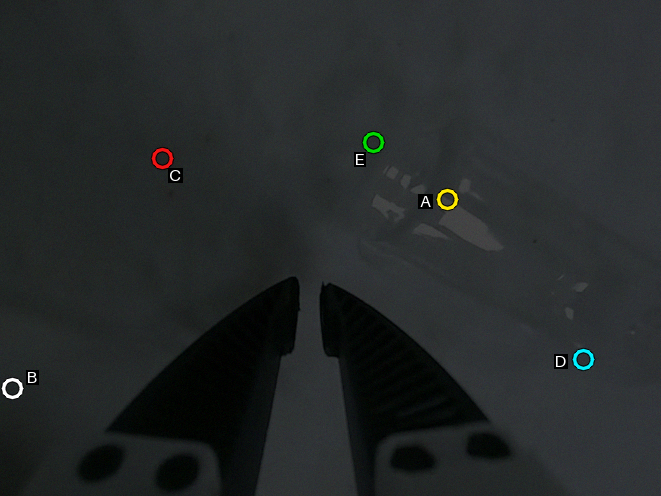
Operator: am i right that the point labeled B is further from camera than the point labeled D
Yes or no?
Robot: No
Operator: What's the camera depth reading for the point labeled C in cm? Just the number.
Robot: 12.0
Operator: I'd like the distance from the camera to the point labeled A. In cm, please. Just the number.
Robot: 14.1
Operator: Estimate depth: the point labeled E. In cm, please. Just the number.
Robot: 13.3
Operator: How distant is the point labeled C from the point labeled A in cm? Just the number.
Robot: 8.1
